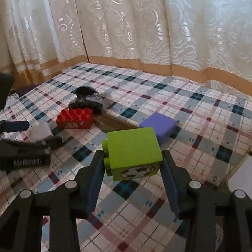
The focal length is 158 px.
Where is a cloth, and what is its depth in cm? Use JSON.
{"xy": [194, 122], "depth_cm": 23.4}
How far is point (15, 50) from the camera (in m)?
0.789
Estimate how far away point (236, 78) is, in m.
0.273
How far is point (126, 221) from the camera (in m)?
0.133
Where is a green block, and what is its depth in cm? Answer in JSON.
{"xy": [132, 154], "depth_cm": 11.1}
